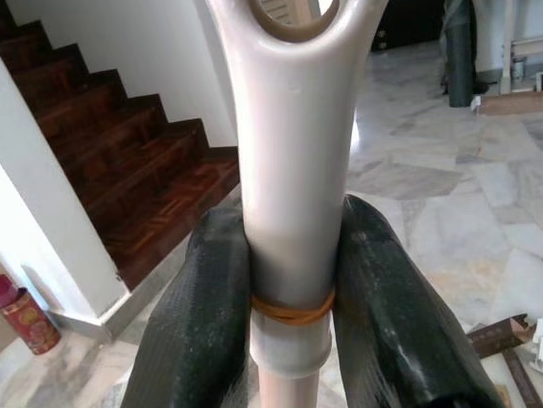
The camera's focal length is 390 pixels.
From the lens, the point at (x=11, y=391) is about 1.241 m away.
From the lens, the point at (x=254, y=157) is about 0.070 m away.
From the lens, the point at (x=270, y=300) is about 0.084 m away.
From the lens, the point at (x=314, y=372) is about 0.109 m away.
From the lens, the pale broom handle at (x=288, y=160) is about 0.067 m away.
